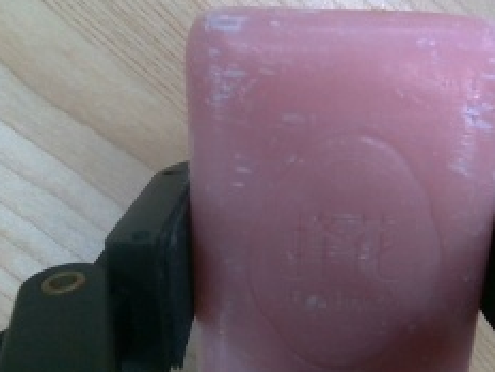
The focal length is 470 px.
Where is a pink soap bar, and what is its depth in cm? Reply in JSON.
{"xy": [350, 103], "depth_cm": 6.0}
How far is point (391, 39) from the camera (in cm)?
5.9
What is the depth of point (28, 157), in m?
0.122
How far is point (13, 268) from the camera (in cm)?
12.8
